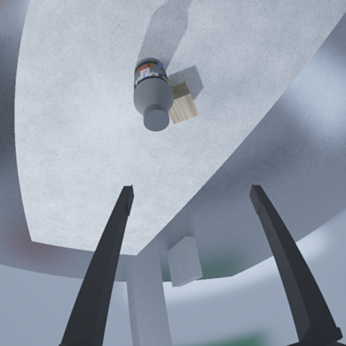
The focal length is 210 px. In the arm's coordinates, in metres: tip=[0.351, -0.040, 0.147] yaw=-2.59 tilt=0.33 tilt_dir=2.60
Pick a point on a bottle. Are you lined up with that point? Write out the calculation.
Bottle: at (152, 94)
Where the gripper would land: (166, 90)
Offset right in the image ≈ -0.020 m
Offset up in the image ≈ 0.003 m
Image right, in the arm's axes = (cos(yaw), sin(yaw)) = (cos(-2.59), sin(-2.59)) = (-0.852, -0.524)
Image up, in the arm's axes = (-sin(yaw), cos(yaw)) = (0.524, -0.852)
Move = offset right × image right + offset up × image up = -0.020 × (-0.852, -0.524) + 0.003 × (0.524, -0.852) = (0.019, 0.008) m
Goal = tip + move = (0.351, -0.040) + (0.019, 0.008) = (0.370, -0.032) m
Distance to move = √(0.019² + 0.008²) = 0.021 m
Lined up (within 0.02 m)? 0.021 ≥ 0.02, so no
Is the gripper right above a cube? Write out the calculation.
Cube: at (181, 104)
Where the gripper would land: (166, 90)
Offset right in the image ≈ 0.031 m
Offset up in the image ≈ -0.062 m
Image right, in the arm's axes = (cos(yaw), sin(yaw)) = (cos(-2.59), sin(-2.59)) = (-0.852, -0.524)
Image up, in the arm's axes = (-sin(yaw), cos(yaw)) = (0.524, -0.852)
Move = offset right × image right + offset up × image up = 0.031 × (-0.852, -0.524) + (-0.062) × (0.524, -0.852) = (-0.059, 0.037) m
Goal = tip + move = (0.351, -0.040) + (-0.059, 0.037) = (0.292, -0.003) m
Distance to move = √((-0.059)² + 0.037²) = 0.070 m
Lined up (within 0.02 m)? 0.070 ≥ 0.02, so no
